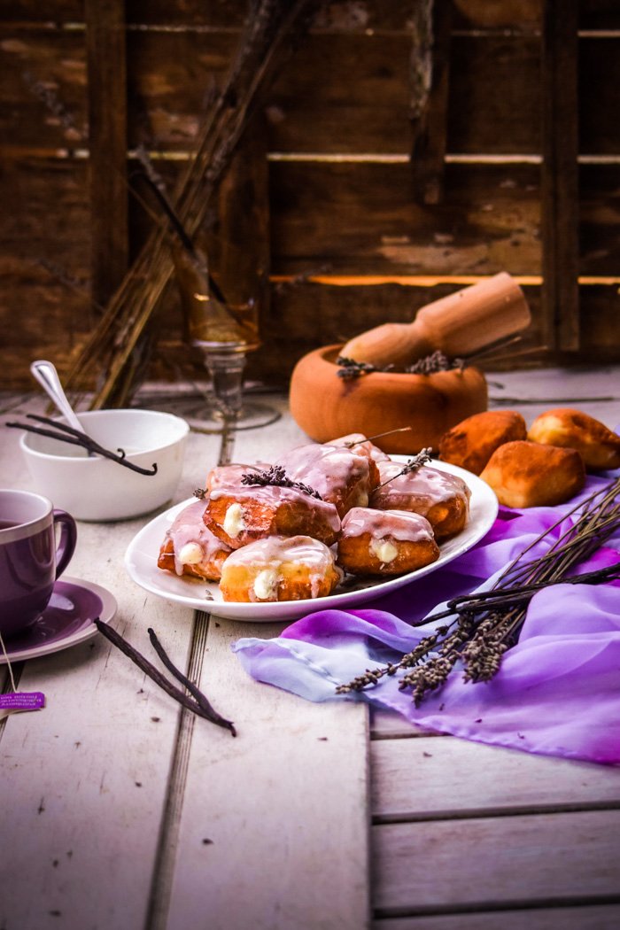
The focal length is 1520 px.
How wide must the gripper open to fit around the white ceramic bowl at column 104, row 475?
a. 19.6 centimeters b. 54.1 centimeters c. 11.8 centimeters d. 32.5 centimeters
c.
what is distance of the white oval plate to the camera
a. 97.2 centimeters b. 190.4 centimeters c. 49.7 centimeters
a.
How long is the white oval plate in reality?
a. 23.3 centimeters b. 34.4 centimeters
a.
